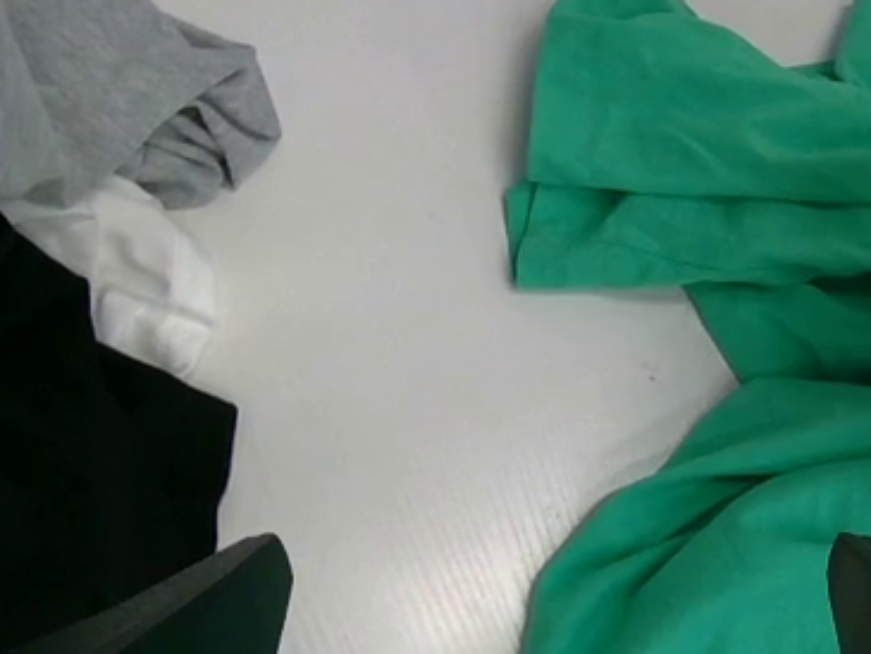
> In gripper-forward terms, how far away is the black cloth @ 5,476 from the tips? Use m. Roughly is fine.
0.10 m
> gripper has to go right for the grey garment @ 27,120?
nope
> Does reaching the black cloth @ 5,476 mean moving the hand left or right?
left
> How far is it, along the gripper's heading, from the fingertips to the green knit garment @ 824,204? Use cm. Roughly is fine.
25 cm
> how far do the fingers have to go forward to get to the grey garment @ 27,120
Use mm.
156 mm
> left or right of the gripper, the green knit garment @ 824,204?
right
